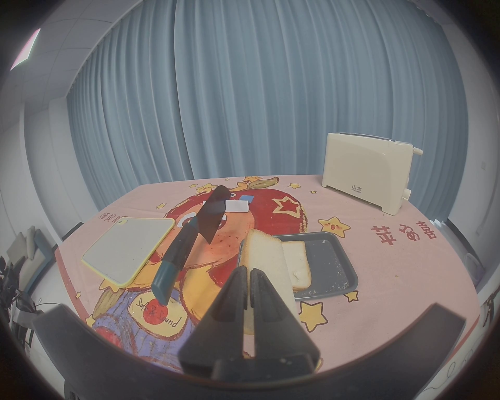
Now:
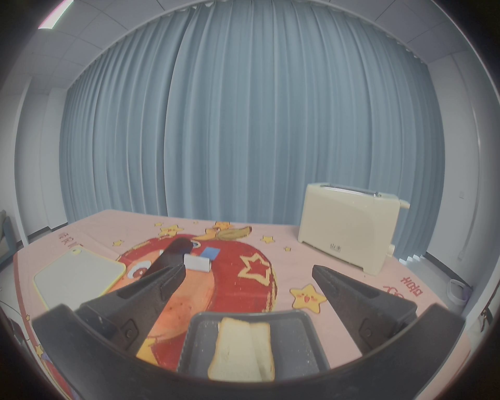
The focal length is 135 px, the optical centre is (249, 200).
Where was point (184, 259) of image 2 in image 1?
[225, 204]
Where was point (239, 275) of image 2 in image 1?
[274, 212]
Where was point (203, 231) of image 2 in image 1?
[235, 185]
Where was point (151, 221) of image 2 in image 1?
[185, 184]
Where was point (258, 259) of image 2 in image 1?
[289, 200]
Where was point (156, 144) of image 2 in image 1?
[173, 117]
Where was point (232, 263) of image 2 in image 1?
[266, 204]
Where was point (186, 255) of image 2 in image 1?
[227, 201]
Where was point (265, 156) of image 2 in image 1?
[283, 113]
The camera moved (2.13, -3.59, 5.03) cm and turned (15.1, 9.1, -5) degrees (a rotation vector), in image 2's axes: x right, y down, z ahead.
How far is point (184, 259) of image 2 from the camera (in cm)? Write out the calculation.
In image 1: (225, 204)
Lens distortion: too large to triangulate
Estimated depth ≈ 24.2 cm
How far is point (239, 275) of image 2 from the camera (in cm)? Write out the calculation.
In image 1: (274, 212)
Lens distortion: too large to triangulate
Estimated depth ≈ 23.7 cm
